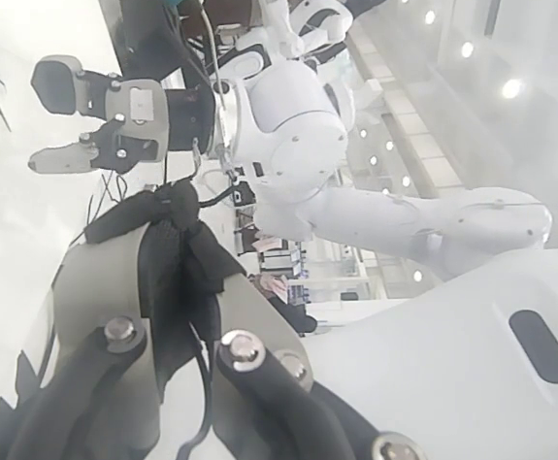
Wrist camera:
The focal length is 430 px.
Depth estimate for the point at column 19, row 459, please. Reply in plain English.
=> Roughly 6.2 cm.
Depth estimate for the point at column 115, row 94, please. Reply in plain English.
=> Roughly 35.9 cm.
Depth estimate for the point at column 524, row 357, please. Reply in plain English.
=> Roughly 39.9 cm.
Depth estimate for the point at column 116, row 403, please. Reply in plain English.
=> Roughly 8.0 cm.
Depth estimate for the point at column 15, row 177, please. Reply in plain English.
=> Roughly 41.7 cm.
